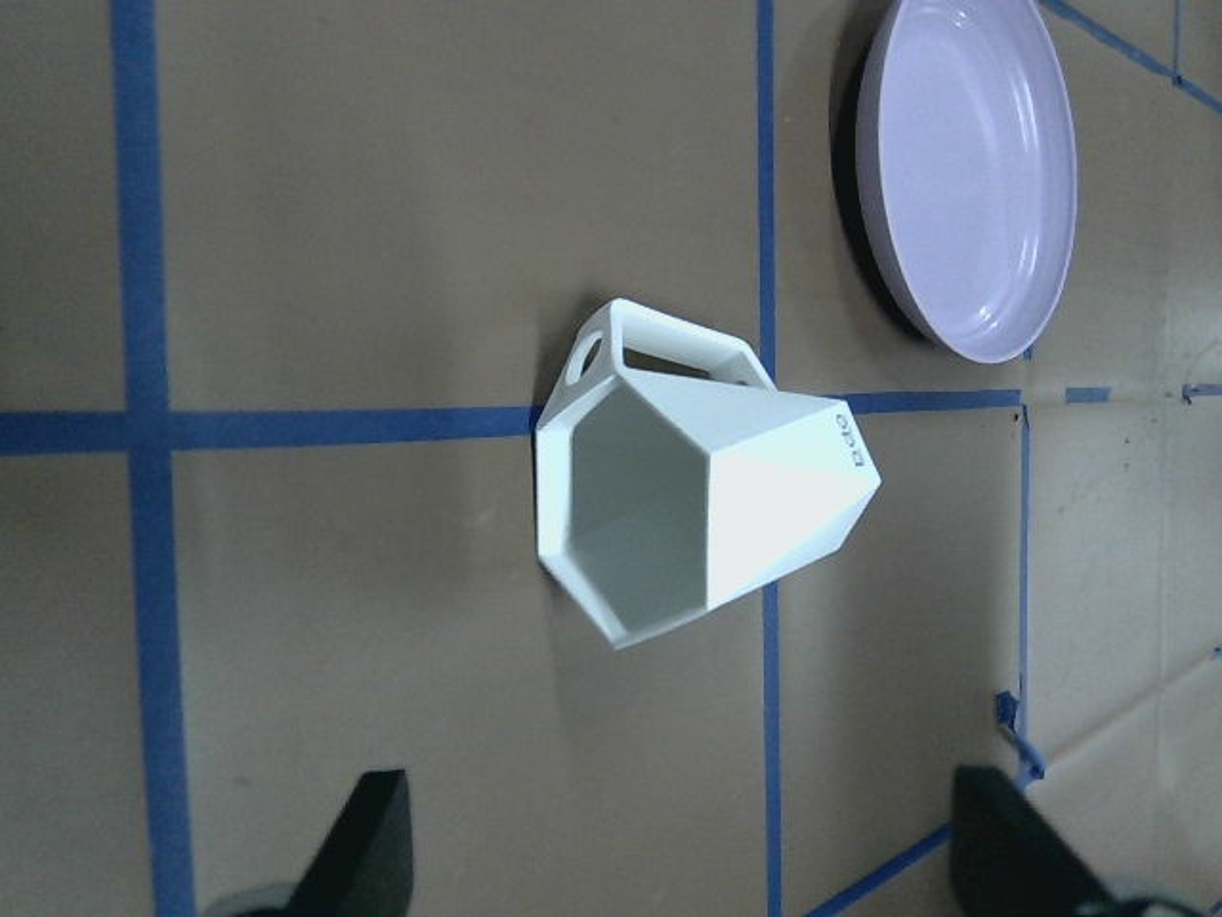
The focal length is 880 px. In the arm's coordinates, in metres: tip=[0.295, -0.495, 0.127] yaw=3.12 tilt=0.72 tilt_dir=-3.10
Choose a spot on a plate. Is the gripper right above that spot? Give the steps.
Plate: pixel (965, 123)
Going straight down, the gripper lands at: (362, 640)
Error right in the picture ≈ 0.338 m
Error up in the picture ≈ 0.214 m
Picture right, in the arm's axes = (cos(yaw), sin(yaw)) = (cos(3.12), sin(3.12)) = (-1.000, 0.022)
Picture up, in the arm's axes = (-sin(yaw), cos(yaw)) = (-0.022, -1.000)
Move = error right × picture right + error up × picture up = 0.338 × (-1.000, 0.022) + 0.214 × (-0.022, -1.000) = (-0.343, -0.207) m
Target = tip + move = (0.295, -0.495) + (-0.343, -0.207) = (-0.048, -0.702) m
Length of the move = √((-0.343)² + (-0.207)²) = 0.401 m
Lined up (within 0.02 m)? 0.401 ≥ 0.02, so no
